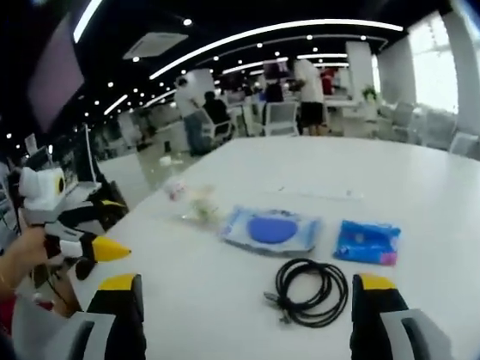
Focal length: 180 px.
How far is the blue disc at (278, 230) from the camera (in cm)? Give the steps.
Actual span ~ 10.5 cm
Opposite edges: (247, 229), (296, 232)
Span in the image = sqrt((296 - 247)**2 + (232 - 229)**2) = 49 px
Depth = focal length * actual span / span in the image = 180 * 10.5 / 49 = 38.6 cm
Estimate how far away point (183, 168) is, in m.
3.271
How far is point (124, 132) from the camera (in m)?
4.409
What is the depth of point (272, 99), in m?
2.155
